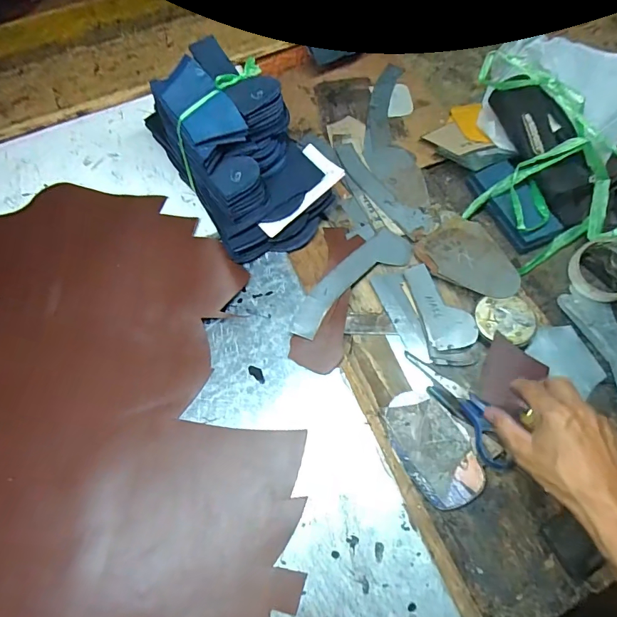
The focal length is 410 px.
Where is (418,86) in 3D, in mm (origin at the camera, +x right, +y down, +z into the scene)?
(200, -404, 738)

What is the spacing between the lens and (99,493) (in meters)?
0.45

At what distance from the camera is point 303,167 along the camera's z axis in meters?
0.55

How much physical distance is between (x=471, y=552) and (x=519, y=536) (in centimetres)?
5.5

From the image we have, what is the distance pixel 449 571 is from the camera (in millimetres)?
400

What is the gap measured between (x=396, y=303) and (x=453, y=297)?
3.18 inches

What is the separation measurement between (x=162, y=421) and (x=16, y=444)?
0.17 meters

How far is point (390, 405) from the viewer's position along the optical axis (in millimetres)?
495

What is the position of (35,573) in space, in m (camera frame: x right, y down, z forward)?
(-0.282, 0.275, 0.420)

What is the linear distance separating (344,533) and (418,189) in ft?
1.63

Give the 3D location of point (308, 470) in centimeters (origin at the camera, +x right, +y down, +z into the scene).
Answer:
(0.0, 18.1, 45.3)

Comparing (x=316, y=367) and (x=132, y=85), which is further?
(x=132, y=85)

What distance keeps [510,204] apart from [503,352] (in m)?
0.23

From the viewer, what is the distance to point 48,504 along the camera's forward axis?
1.485ft

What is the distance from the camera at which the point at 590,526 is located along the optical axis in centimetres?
32.5

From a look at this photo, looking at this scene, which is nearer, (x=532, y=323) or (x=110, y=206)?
(x=532, y=323)

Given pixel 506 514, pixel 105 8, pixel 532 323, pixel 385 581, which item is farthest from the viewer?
pixel 105 8

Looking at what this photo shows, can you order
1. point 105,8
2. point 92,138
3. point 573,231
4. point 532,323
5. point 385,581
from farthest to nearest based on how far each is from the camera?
point 105,8, point 92,138, point 573,231, point 532,323, point 385,581

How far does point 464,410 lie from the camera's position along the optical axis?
0.48m

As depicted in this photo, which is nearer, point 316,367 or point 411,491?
point 411,491

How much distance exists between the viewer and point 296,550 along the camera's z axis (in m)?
0.42

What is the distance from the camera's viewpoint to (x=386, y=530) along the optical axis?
41.9cm

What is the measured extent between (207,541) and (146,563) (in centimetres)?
6.5
